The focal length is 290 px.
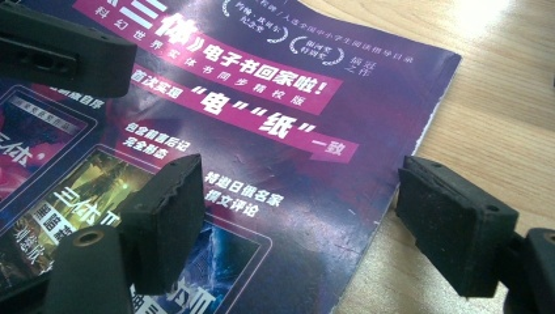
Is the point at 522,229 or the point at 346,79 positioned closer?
the point at 522,229

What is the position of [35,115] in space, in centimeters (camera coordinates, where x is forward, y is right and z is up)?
(13.2, -11.3, 1.9)

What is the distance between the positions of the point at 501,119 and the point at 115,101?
0.174m

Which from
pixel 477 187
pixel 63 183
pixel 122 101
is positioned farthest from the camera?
pixel 122 101

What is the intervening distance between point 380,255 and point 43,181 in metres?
0.133

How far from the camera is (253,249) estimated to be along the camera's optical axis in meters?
0.094

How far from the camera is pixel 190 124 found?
124 millimetres

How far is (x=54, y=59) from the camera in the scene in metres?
0.097

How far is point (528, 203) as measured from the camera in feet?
0.337

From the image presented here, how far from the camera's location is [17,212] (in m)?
0.108

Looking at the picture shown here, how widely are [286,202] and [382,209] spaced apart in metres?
0.033

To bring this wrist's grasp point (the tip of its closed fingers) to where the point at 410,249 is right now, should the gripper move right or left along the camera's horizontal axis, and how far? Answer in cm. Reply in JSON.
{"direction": "right", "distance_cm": 3.7}

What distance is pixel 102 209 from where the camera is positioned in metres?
0.105

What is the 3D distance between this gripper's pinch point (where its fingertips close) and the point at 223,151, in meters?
0.032

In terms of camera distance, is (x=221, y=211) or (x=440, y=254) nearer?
(x=440, y=254)

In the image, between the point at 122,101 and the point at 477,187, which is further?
the point at 122,101

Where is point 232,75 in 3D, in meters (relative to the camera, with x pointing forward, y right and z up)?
(0.137, -0.021, 0.039)

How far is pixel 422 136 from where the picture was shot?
4.37 inches

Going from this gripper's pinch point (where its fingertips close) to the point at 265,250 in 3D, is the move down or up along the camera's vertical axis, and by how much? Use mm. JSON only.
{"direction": "down", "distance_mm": 24}

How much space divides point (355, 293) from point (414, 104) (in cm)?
7.9

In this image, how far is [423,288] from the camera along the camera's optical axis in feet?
0.300

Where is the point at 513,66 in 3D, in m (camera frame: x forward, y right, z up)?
(0.137, 0.115, 0.044)

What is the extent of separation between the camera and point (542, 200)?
103mm

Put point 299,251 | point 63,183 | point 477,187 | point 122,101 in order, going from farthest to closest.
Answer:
point 122,101 > point 63,183 > point 299,251 > point 477,187

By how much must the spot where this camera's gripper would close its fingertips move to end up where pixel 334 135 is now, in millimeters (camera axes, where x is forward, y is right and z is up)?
(2, 14, 15)
